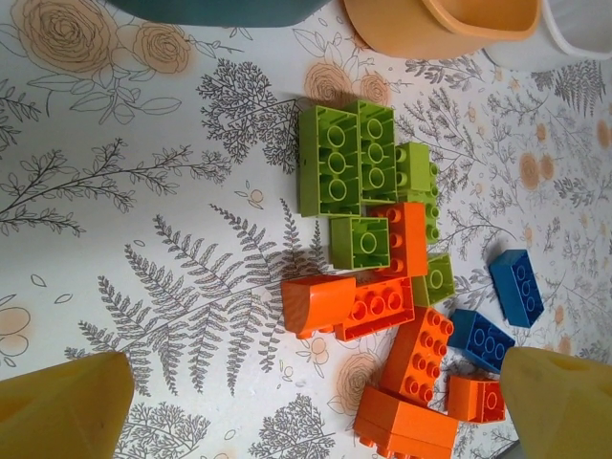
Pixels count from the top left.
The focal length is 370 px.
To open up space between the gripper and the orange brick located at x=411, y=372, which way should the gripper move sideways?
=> Left
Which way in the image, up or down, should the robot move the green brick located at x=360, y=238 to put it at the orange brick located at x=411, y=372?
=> Down
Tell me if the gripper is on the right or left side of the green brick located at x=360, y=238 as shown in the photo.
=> Left
